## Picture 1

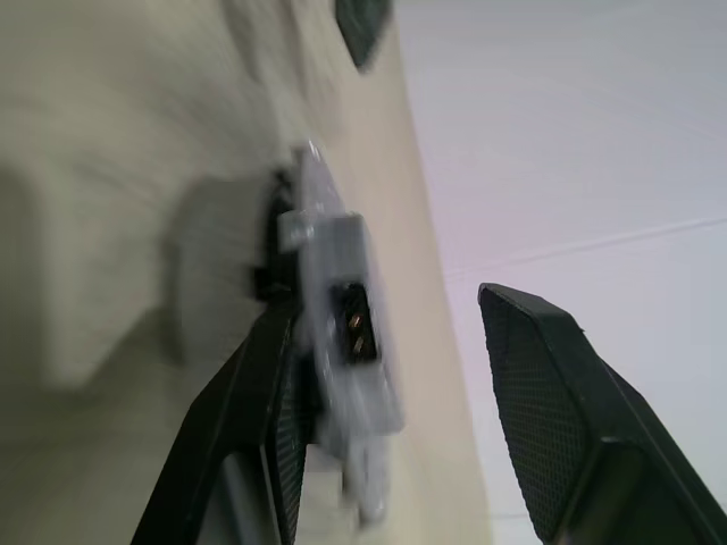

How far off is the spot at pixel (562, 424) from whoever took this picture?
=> About 0.066 m.
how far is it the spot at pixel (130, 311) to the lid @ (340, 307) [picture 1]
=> 0.045 m
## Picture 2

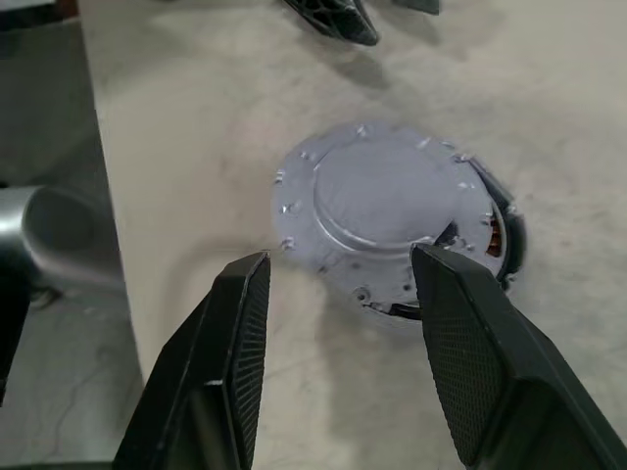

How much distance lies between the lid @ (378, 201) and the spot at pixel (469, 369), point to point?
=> roughly 0.092 m
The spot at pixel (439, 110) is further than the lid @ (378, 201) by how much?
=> Looks like 0.084 m.
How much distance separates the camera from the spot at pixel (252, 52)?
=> Looks like 0.255 m.
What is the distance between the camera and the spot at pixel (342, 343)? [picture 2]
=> The depth is 0.171 m.
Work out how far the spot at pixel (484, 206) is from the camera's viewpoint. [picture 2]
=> About 0.157 m.
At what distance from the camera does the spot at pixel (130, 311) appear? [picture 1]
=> Its depth is about 0.093 m.
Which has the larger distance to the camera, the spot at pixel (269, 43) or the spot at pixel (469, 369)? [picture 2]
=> The spot at pixel (269, 43), it's more distant.
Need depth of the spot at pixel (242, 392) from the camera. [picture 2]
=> Roughly 0.067 m.
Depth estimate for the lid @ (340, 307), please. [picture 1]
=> It's roughly 0.100 m from the lens.
